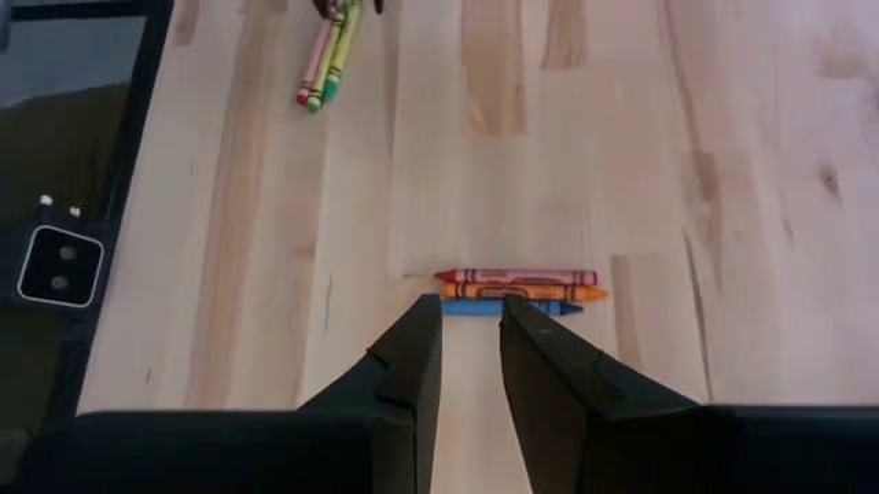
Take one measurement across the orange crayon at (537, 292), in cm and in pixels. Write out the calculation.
Physical size ≈ 9.2 cm
Edges: (442, 290), (607, 294)
Size in the image = sqrt((607 - 442)^2 + (294 - 290)^2) = 165 px
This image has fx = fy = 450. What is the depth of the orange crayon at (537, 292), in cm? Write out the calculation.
Depth = focal length * physical size / size in the image = 450 * 9.2 / 165 = 25.1 cm
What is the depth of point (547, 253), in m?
0.262
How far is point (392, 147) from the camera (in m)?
0.295
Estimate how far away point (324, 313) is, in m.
0.267
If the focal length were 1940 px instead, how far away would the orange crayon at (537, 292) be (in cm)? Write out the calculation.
Depth = focal length * physical size / size in the image = 1940 * 9.2 / 165 = 108.2 cm
